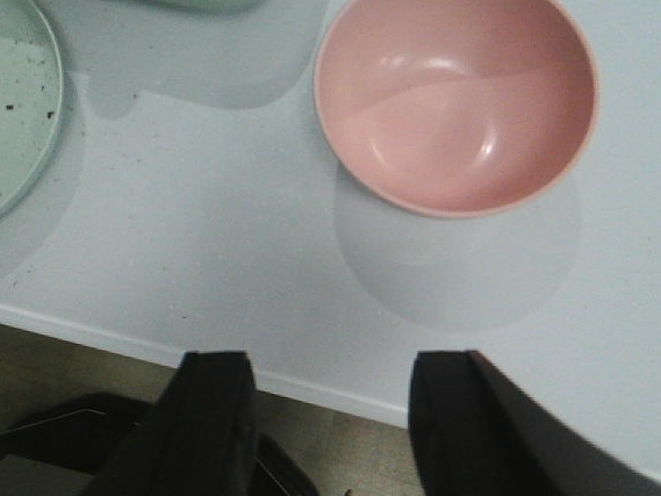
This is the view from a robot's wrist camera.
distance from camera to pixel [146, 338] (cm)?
Roughly 30.3 cm
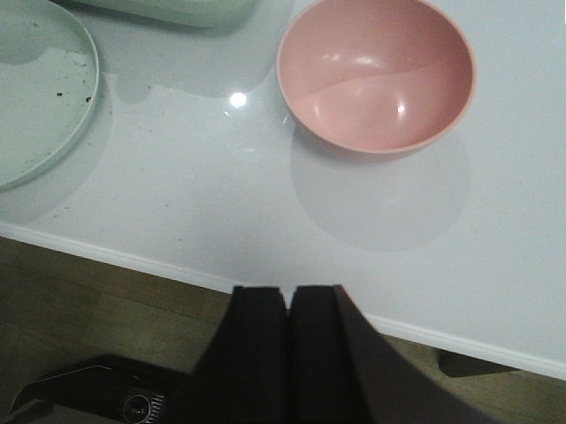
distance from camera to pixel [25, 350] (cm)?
Roughly 112.7 cm
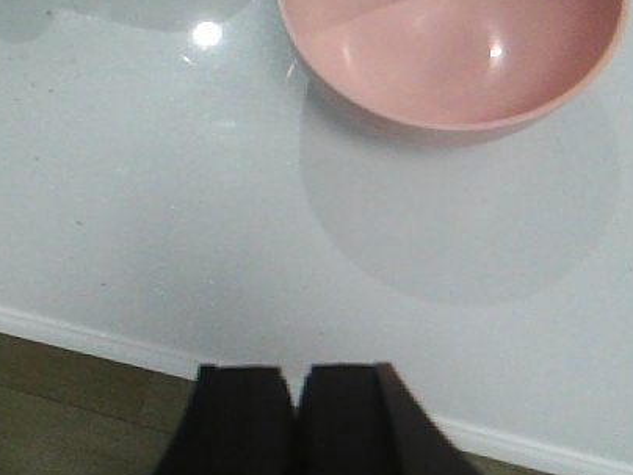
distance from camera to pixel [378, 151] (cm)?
Roughly 33.6 cm
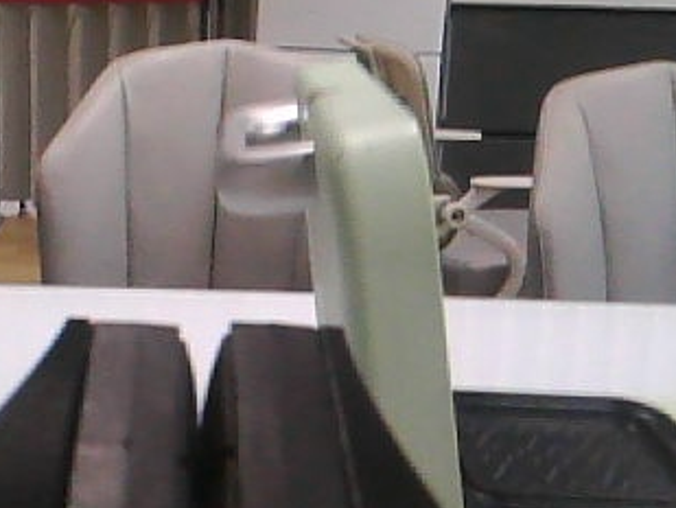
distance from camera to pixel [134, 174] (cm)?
Roughly 153.5 cm
